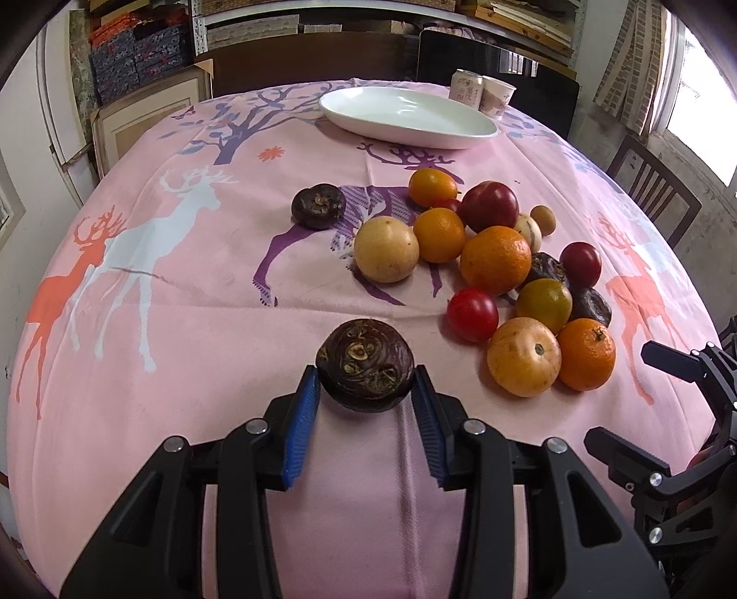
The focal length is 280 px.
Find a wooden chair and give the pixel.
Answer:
(651, 189)

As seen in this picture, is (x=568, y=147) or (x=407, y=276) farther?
(x=568, y=147)

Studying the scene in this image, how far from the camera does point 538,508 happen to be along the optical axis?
5.1cm

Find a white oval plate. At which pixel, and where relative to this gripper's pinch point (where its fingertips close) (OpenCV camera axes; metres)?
[408, 116], offset (0.069, -0.328, 0.241)

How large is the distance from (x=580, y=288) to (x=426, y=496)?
177mm

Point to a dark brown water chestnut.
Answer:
[364,365]

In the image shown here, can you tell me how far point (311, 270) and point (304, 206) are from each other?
0.050 meters

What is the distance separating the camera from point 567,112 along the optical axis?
0.986 meters

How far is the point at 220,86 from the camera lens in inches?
31.43

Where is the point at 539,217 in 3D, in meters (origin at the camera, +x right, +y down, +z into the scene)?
(0.159, -0.079, 0.215)

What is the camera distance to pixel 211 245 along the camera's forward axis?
0.616 ft

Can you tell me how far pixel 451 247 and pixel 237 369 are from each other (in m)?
0.145

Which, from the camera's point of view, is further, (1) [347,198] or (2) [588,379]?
(1) [347,198]

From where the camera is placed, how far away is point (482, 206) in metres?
0.167

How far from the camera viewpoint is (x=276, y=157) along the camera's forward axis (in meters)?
0.270

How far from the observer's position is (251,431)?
0.072 metres

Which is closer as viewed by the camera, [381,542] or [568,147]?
[381,542]

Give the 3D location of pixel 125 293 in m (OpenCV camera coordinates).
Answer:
(-0.177, -0.008, 0.154)

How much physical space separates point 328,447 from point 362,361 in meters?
0.048

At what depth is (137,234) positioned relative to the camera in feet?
0.626
